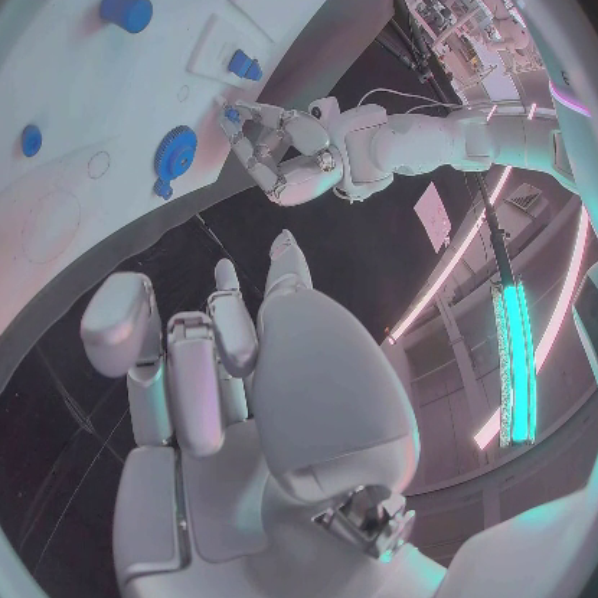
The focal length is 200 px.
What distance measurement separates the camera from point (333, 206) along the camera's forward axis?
3.172 ft

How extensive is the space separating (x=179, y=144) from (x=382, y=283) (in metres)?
1.11

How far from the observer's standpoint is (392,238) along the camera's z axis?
1.04 meters

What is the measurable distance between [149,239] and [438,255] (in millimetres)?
1429

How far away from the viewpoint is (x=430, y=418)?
230.6cm

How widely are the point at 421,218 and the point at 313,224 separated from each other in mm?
680

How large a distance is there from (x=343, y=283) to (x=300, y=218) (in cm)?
36.5

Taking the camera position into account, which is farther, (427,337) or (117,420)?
(427,337)

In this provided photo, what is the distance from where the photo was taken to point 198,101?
160 mm

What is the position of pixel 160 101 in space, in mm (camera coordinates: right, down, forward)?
(-125, -150, 118)

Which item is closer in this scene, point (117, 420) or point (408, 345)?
point (117, 420)

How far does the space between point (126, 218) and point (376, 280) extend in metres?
1.12

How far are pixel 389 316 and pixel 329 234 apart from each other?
0.55 m

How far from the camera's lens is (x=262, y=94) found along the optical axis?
25.8 centimetres

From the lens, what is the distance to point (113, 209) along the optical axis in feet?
0.48

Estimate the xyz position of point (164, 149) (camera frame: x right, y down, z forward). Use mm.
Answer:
(-143, -133, 158)

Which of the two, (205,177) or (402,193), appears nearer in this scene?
(205,177)

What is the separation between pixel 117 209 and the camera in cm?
15.4

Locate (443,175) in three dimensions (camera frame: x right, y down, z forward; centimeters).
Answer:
(93.7, -62.9, 97.8)

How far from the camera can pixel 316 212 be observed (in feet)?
3.17

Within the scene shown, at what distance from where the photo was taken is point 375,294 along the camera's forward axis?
1.09 m

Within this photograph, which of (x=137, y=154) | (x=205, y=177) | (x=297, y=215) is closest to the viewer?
(x=137, y=154)

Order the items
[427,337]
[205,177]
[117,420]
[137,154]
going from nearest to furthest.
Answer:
[137,154] < [205,177] < [117,420] < [427,337]
